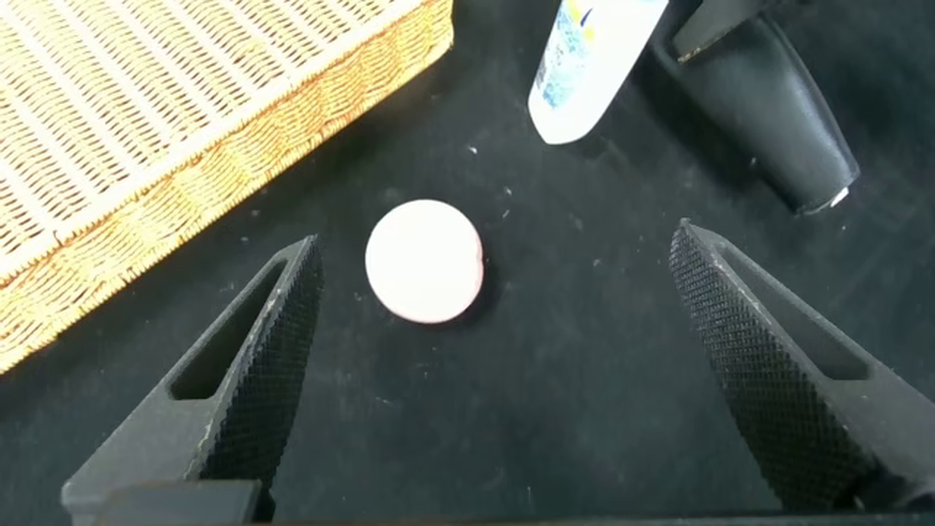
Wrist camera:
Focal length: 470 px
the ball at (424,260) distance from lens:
256 mm
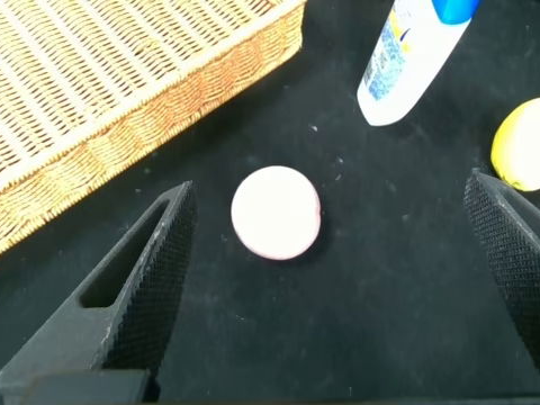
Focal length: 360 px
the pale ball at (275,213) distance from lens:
259 mm
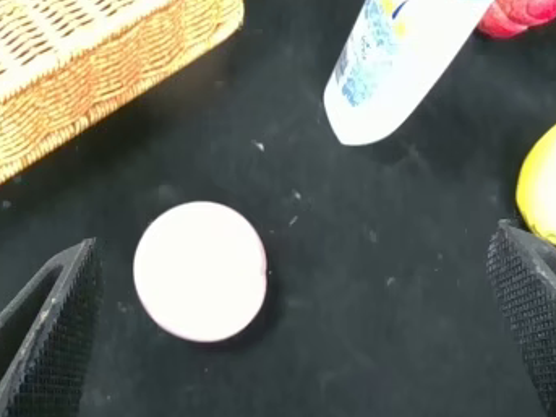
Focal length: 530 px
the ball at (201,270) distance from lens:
250 mm
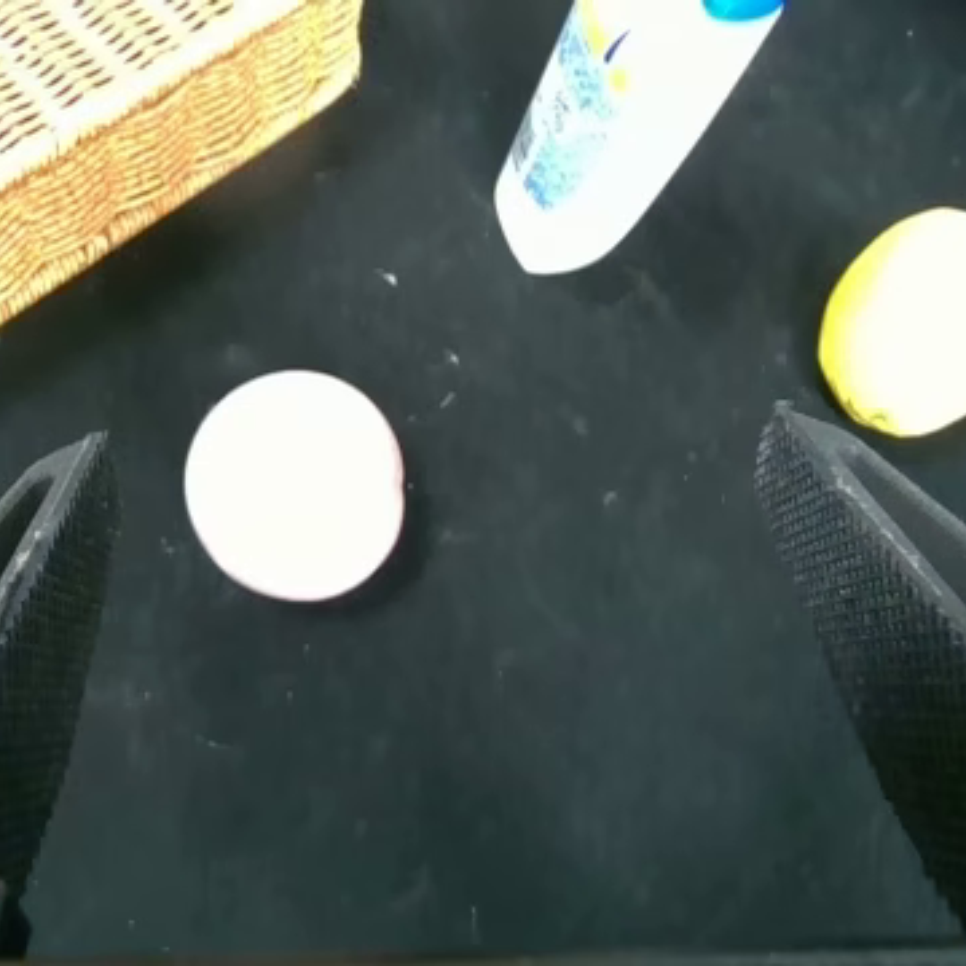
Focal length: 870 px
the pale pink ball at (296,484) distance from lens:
252 mm
